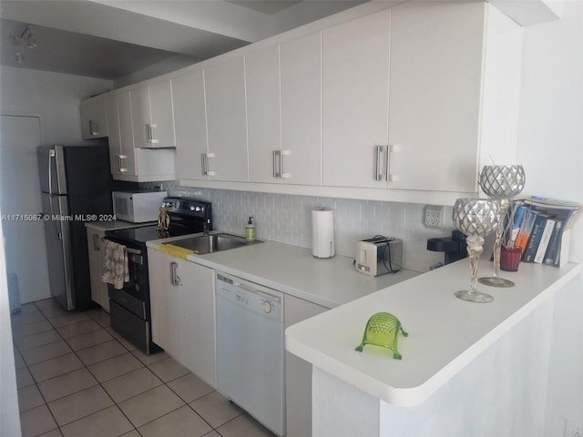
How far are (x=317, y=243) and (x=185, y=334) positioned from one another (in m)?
1.14

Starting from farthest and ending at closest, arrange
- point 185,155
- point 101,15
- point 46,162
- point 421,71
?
1. point 46,162
2. point 185,155
3. point 101,15
4. point 421,71

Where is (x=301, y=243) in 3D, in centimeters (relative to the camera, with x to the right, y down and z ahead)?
(7, 17, 263)

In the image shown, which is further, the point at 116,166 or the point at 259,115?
the point at 116,166

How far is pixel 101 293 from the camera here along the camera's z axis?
3.84 m

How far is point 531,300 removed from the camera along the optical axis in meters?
1.20

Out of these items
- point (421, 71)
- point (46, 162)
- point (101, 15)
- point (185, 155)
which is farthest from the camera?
point (46, 162)

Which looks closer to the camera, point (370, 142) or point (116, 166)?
point (370, 142)

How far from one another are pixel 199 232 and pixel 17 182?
2.24m

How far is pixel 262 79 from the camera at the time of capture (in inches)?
87.9

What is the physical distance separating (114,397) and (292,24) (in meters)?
2.71

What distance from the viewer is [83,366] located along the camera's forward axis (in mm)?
2945

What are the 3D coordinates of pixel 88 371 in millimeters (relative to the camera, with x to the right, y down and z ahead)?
(-1479, 1120, 2865)

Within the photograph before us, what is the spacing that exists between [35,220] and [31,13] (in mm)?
2707

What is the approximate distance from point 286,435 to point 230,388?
477 mm

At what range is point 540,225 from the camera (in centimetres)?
150

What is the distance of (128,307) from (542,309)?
2873mm

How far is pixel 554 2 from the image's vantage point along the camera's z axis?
1.47 meters

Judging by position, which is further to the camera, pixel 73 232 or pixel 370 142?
pixel 73 232

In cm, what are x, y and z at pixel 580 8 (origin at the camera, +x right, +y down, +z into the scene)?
(110, -80, 150)

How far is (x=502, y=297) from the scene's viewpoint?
123 centimetres

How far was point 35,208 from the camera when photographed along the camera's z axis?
416cm

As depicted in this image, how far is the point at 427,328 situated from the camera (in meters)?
1.04
